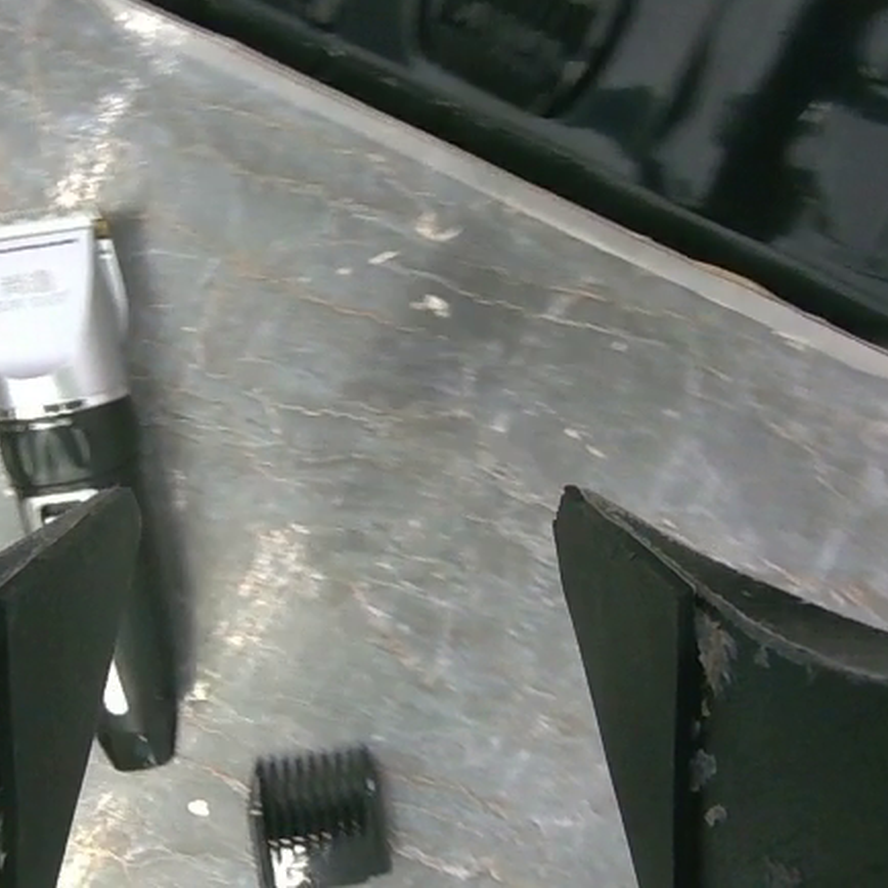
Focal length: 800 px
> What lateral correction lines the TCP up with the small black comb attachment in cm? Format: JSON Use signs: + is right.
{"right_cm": -1.3}
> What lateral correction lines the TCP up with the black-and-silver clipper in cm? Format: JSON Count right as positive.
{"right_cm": -8.7}
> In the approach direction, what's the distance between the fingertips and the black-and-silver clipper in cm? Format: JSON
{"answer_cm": 9.3}
